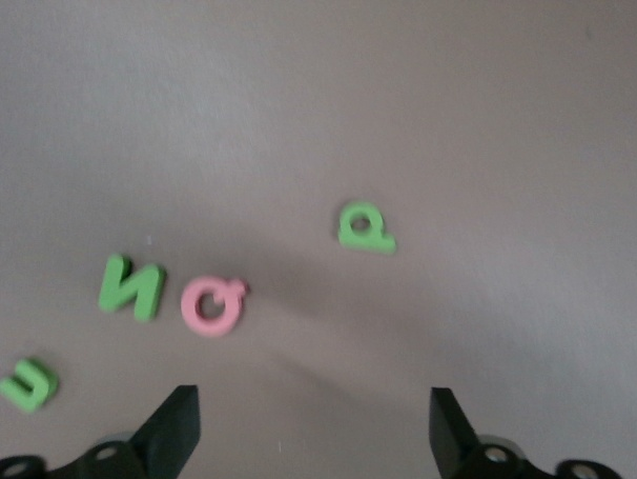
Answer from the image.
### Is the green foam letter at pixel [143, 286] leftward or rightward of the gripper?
Left.

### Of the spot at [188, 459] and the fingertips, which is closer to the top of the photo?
The fingertips.

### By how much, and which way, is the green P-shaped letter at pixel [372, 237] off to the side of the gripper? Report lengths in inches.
Right: 1 in.

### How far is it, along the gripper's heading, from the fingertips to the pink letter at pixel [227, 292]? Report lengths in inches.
3 in.

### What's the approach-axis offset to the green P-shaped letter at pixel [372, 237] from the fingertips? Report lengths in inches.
3 in.

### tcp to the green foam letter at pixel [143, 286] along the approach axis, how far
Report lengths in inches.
3 in.

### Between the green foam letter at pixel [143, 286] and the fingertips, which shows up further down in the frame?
The fingertips.

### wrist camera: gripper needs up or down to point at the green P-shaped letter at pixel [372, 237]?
Up.

